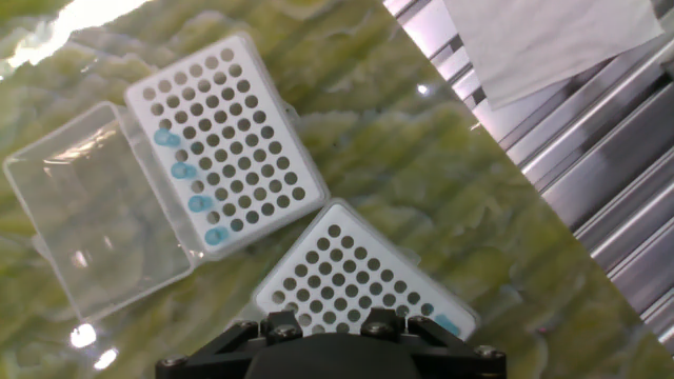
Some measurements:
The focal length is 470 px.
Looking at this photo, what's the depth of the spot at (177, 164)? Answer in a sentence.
I'd say 28.0 cm.
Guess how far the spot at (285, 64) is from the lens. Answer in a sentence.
The spot at (285, 64) sits about 34.1 cm away.
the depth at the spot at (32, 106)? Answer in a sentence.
It's roughly 33.8 cm from the lens.
